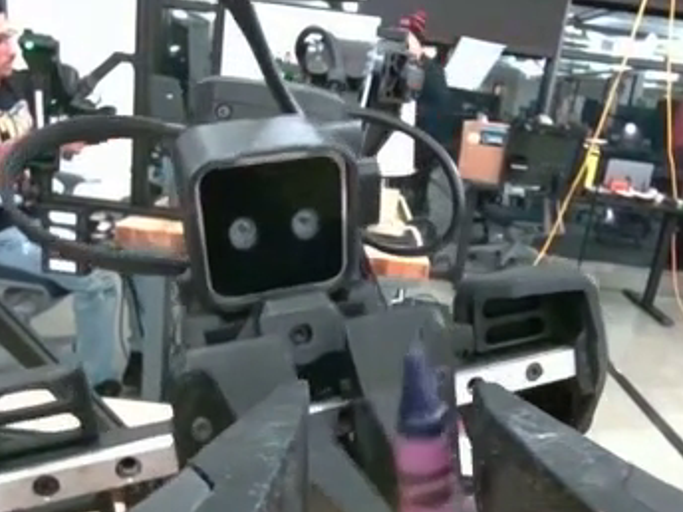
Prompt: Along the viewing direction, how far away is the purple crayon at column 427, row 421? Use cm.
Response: 11.2 cm

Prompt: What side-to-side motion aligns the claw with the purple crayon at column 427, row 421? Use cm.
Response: Right 0.4 cm

